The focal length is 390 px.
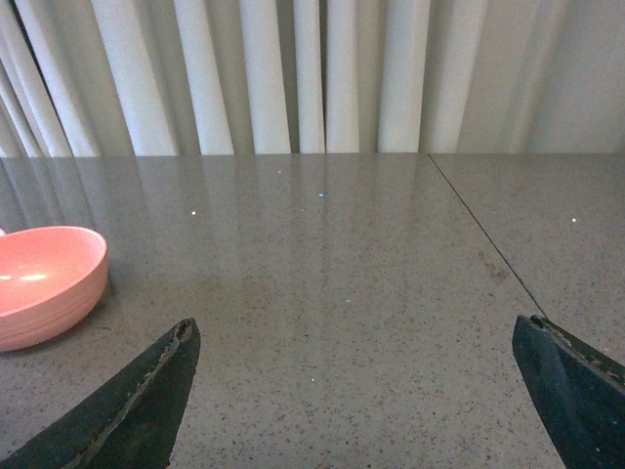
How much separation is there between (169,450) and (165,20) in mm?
699

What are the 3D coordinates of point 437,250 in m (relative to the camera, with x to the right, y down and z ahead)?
(0.136, 0.013, 0.427)

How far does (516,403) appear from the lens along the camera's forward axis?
261mm

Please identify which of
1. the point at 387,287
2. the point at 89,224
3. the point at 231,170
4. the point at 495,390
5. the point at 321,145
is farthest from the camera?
the point at 321,145

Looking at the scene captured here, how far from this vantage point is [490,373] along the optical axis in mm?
282

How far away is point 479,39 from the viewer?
61.7 centimetres

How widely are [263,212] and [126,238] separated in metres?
0.17

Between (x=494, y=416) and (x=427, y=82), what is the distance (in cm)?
57.9

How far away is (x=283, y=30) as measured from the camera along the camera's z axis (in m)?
0.61

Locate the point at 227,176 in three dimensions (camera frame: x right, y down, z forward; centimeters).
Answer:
(-13.9, -10.2, 63.1)

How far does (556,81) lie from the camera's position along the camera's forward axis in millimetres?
671

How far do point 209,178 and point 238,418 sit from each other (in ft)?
1.47

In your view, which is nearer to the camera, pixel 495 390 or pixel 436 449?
pixel 436 449

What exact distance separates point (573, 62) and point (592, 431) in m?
0.77

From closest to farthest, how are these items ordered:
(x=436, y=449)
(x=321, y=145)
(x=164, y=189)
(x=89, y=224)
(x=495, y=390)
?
(x=436, y=449) < (x=495, y=390) < (x=89, y=224) < (x=164, y=189) < (x=321, y=145)

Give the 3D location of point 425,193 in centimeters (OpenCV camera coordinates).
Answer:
(16.2, -6.5, 56.0)

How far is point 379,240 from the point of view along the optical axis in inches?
17.64

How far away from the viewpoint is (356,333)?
1.054 ft

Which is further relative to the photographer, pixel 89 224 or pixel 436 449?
pixel 89 224

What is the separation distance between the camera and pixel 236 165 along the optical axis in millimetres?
673

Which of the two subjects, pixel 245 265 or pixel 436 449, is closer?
pixel 436 449

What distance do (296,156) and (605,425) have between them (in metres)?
0.66

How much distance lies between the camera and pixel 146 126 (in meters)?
0.69
